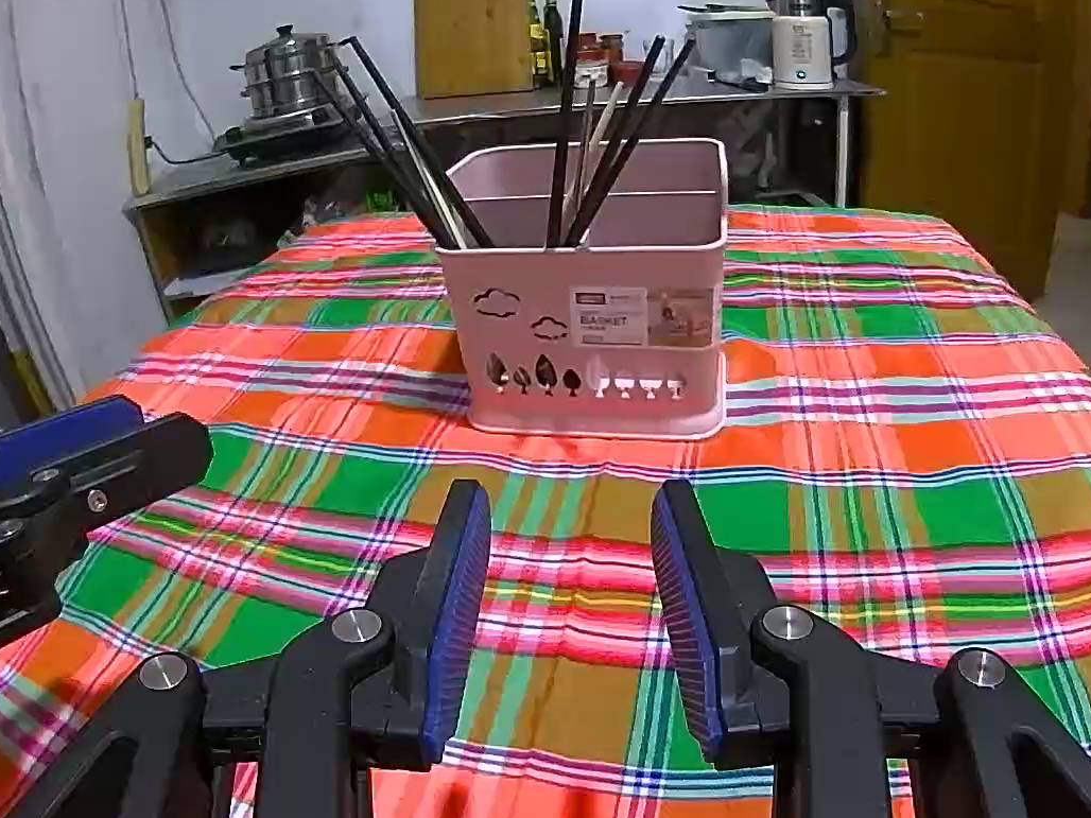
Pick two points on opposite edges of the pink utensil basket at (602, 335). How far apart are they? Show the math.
Real size ≈ 14.0 cm
Edges: (446, 285), (722, 289)
Apparent size = sqrt((722 - 446)^2 + (289 - 285)^2) = 276 px
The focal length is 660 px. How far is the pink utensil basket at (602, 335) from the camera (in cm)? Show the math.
Depth = focal length * real size / apparent size = 660 * 14.0 / 276 = 33.5 cm
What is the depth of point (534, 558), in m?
0.282
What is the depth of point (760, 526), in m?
0.281
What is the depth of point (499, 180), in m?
0.394
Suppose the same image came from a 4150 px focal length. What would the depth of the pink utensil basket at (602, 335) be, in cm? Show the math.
Depth = focal length * real size / apparent size = 4150 * 14.0 / 276 = 210.5 cm
